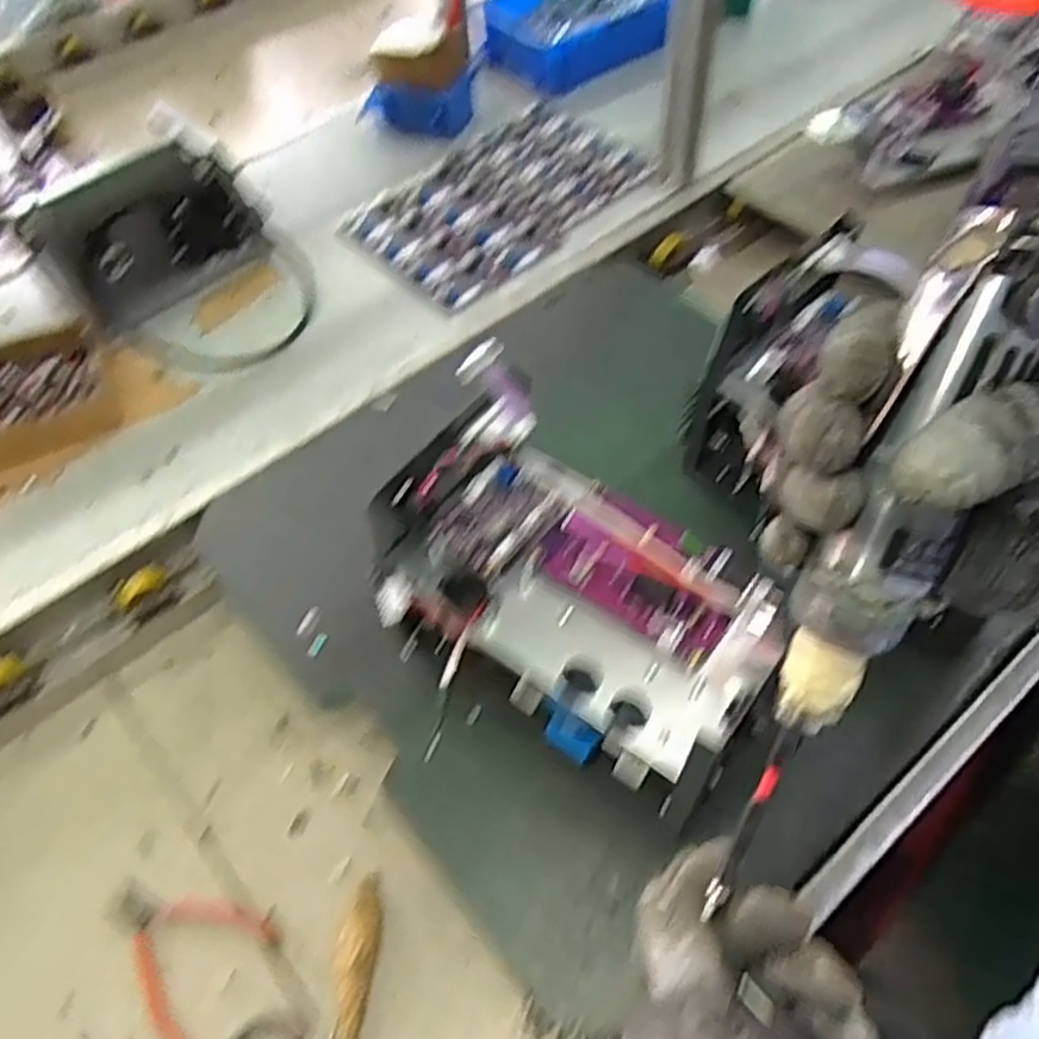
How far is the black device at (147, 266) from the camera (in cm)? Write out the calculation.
Edge pixels: (96, 166), (256, 364)
True size ≈ 29.1 cm
Apparent size = √((256 − 96)² + (364 − 166)²) = 255 px
Focal length ≈ 820 px
Depth = focal length × true size / apparent size = 820 × 29.1 / 255 = 93.6 cm
